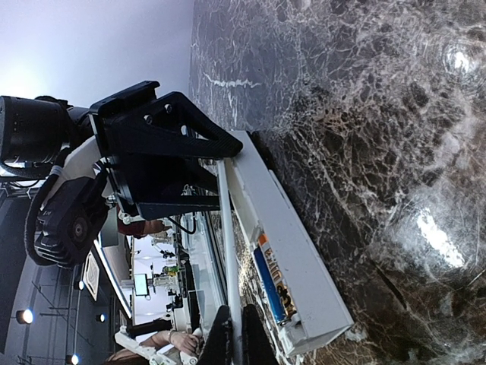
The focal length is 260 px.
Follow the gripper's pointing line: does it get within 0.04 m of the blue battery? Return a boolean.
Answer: true
